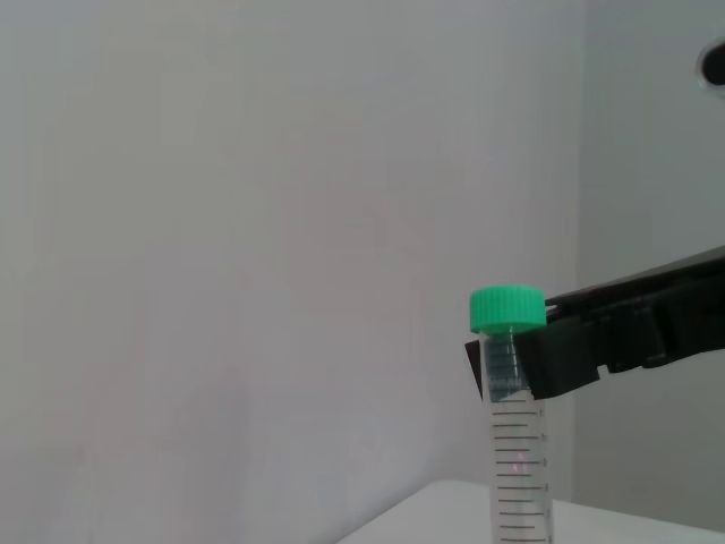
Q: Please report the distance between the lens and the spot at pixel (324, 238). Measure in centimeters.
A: 48.2
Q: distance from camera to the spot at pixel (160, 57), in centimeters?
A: 37.6
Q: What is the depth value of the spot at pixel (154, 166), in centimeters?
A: 37.6
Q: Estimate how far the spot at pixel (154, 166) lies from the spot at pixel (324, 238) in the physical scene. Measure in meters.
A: 0.141
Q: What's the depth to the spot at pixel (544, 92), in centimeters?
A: 72.0
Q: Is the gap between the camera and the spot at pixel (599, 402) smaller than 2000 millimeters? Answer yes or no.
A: yes
